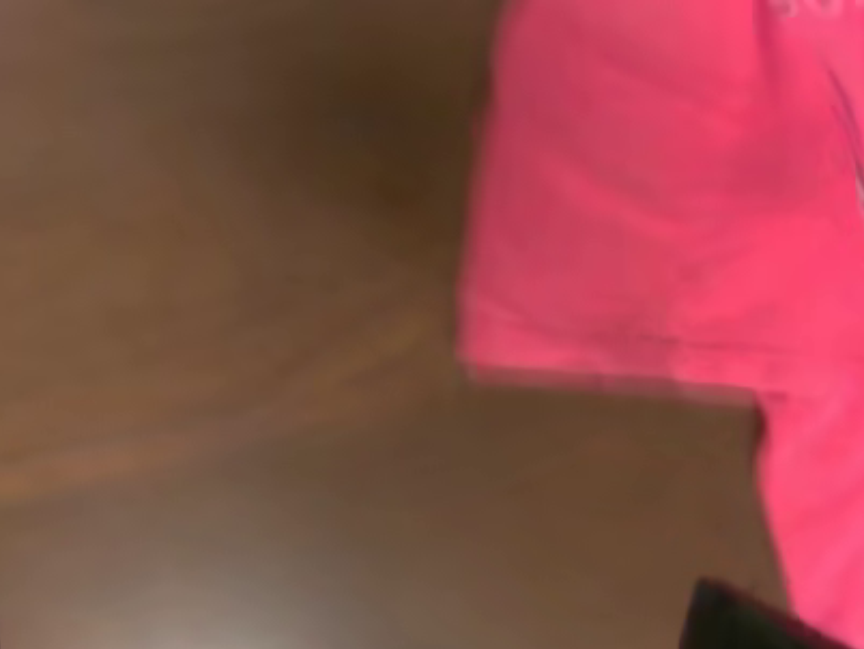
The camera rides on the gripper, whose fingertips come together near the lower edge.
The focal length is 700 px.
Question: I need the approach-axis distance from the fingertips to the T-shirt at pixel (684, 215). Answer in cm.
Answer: Approx. 26.0 centimeters.

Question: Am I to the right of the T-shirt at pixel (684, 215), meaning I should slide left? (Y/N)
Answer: N.

